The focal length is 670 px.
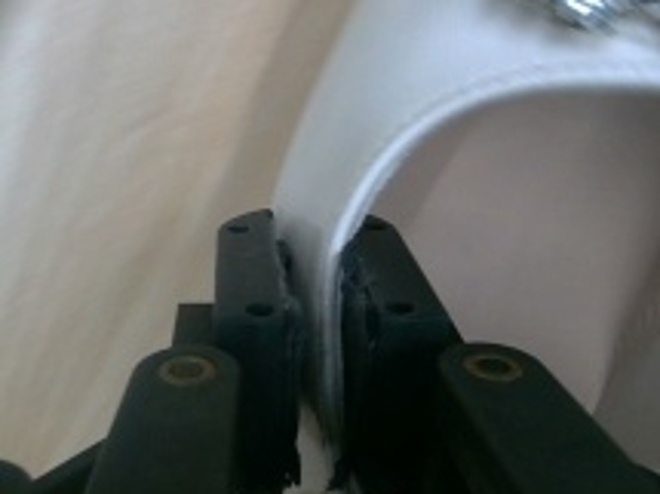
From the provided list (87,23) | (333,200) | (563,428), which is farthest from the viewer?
(87,23)

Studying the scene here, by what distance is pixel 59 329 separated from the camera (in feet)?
0.43

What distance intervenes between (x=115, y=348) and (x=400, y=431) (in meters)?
0.07

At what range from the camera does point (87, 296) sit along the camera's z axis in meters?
0.13

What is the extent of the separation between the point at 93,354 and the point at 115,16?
6.7cm

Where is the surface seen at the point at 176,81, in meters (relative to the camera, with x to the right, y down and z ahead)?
(-0.029, -0.031, 0.125)

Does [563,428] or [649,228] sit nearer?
[563,428]

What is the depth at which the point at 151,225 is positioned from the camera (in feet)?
0.43

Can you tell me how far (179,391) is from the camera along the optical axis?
71 mm

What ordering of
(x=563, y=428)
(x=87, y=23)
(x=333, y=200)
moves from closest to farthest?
(x=563, y=428)
(x=333, y=200)
(x=87, y=23)

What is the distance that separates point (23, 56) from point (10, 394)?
69mm

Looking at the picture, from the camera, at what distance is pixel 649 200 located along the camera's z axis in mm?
137

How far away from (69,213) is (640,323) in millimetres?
115

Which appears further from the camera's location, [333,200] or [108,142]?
[108,142]

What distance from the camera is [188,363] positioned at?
0.08m

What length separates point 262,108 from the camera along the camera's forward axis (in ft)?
0.42

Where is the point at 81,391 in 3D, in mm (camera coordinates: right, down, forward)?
(-53, 31, 136)

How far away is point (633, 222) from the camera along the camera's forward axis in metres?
0.14

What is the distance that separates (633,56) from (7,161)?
0.357ft

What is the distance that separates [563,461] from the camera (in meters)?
0.06

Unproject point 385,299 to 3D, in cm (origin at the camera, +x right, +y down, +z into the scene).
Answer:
(0.7, 0.7, 8.5)

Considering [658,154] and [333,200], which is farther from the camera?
[658,154]
